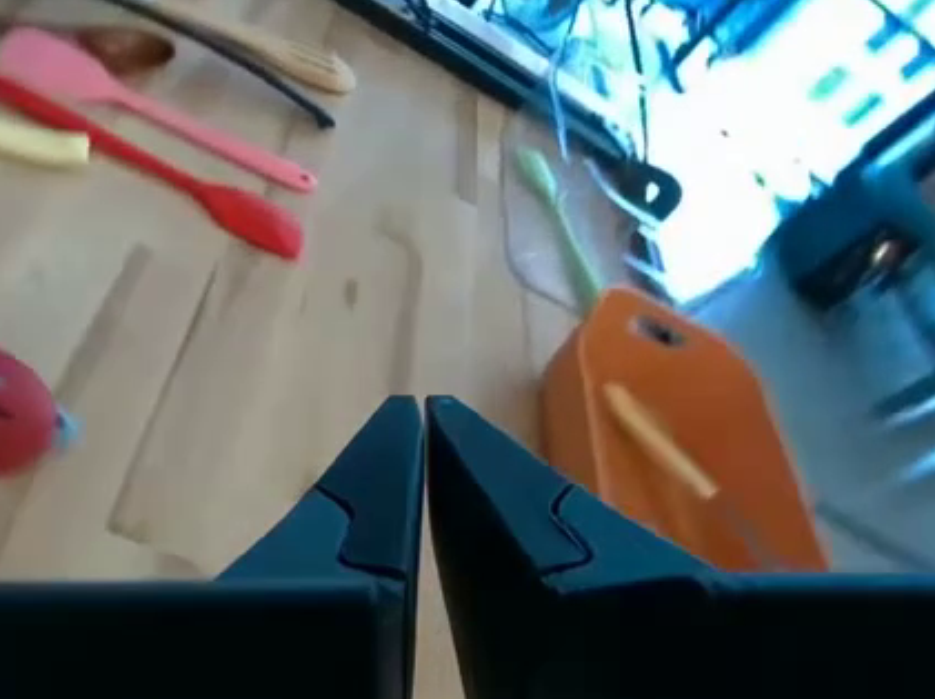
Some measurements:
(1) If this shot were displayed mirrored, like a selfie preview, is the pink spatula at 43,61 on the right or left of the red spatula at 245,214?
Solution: right
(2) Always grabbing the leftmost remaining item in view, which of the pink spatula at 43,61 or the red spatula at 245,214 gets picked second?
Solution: the red spatula
